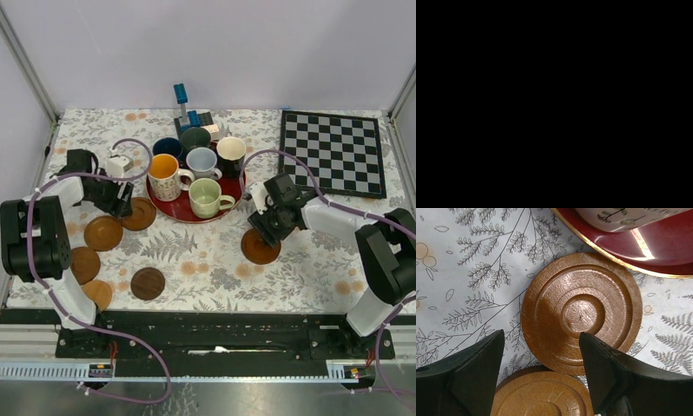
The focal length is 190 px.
Operator: distance gripper fingertips→the big round red tray at (690, 256)?
Robot: 15 cm
Operator: Could you estimate how far the lighter tan round wooden coaster at (543, 396) is from the fingertips of the gripper?
Robot: 7 cm
